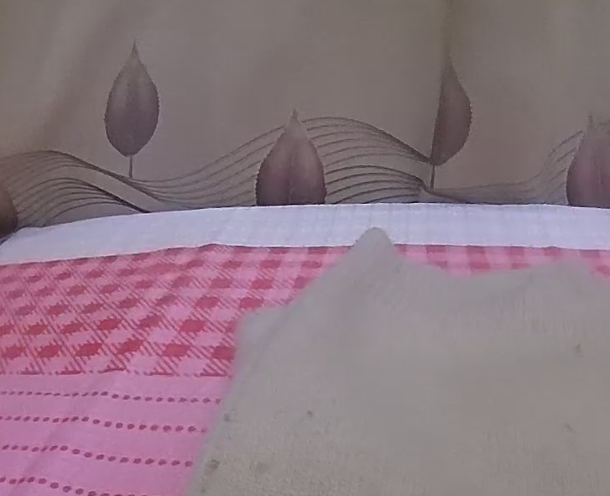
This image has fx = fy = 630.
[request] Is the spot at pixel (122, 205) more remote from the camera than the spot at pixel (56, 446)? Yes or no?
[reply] yes
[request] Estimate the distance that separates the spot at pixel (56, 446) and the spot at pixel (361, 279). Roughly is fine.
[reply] Around 15 cm, point to point.
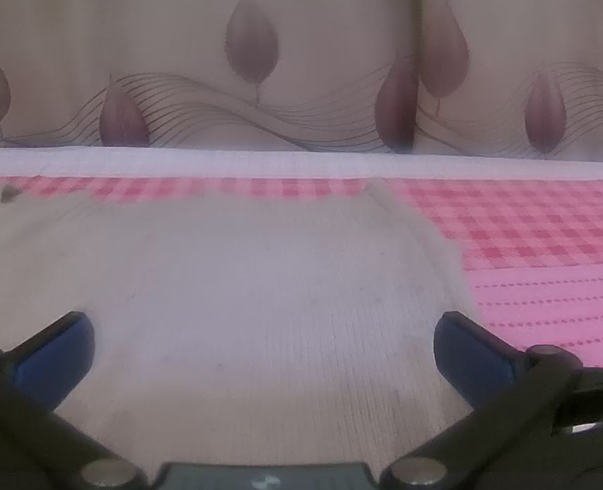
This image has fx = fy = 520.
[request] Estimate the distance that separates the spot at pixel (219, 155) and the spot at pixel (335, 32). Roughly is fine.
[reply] Around 16 cm, point to point.
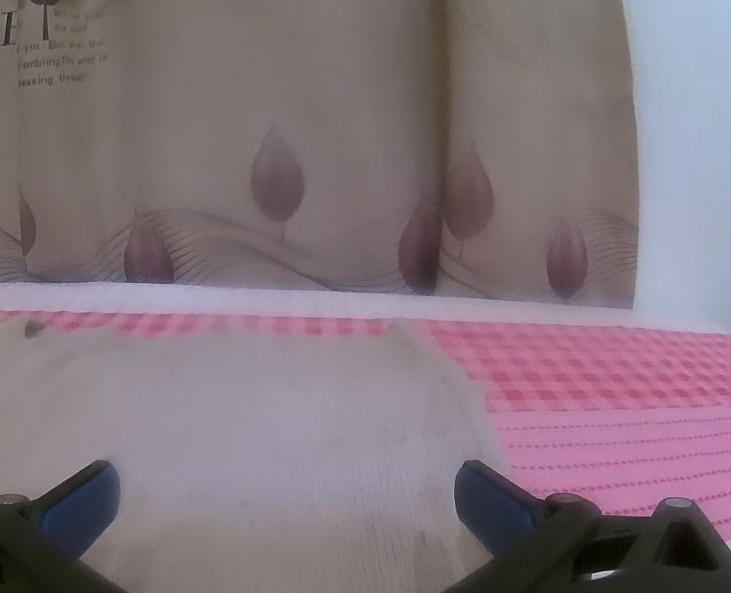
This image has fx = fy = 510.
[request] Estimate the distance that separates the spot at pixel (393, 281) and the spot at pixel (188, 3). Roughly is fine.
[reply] Around 34 cm, point to point.
